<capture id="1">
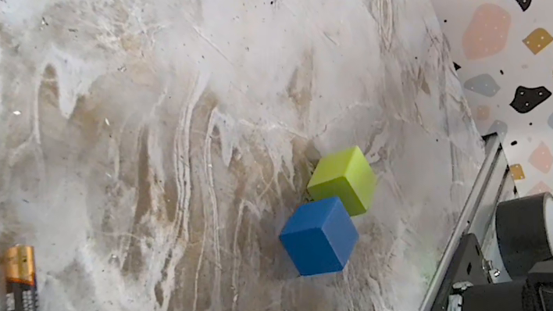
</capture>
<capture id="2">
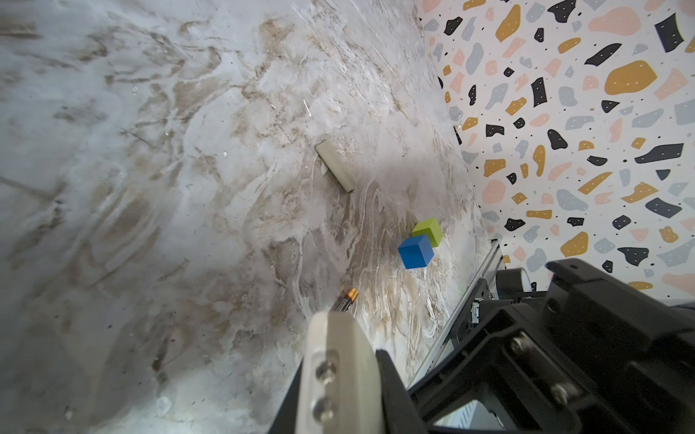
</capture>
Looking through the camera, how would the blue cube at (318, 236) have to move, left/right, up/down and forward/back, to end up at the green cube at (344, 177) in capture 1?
2.0 centimetres right, then 3.2 centimetres up, then 2.7 centimetres forward
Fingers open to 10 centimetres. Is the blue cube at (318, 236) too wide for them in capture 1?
No
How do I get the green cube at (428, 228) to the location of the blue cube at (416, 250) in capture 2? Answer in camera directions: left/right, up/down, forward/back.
2.5 centimetres left, then 2.6 centimetres down, then 2.8 centimetres back
